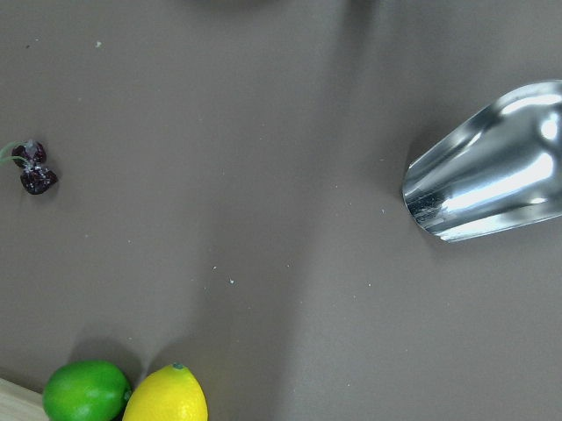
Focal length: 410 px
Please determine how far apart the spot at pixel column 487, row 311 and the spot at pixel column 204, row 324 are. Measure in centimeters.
I get 23.9 centimeters.

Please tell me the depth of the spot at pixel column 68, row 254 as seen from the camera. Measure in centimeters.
37.5 centimeters or so.

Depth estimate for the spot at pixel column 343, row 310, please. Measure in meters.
Depth: 0.345 meters.

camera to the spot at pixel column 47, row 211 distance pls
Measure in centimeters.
I'd estimate 37.7 centimeters.

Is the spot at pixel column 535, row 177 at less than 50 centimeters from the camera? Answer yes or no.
yes

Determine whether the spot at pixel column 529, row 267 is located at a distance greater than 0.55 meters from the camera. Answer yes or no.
no

